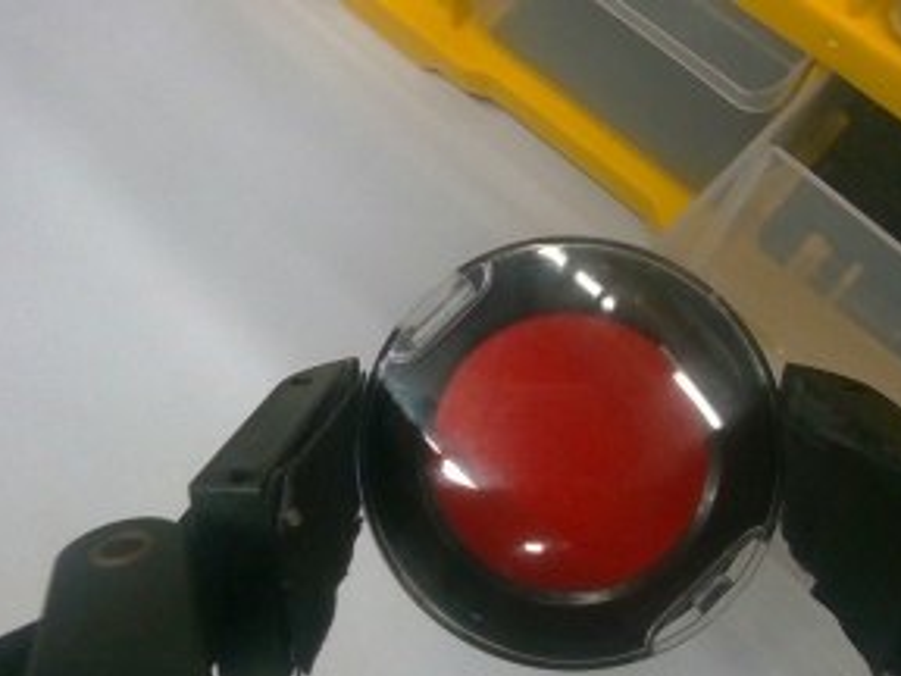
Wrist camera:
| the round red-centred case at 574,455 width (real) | 5.2 centimetres. |
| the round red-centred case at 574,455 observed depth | 8.2 centimetres. |
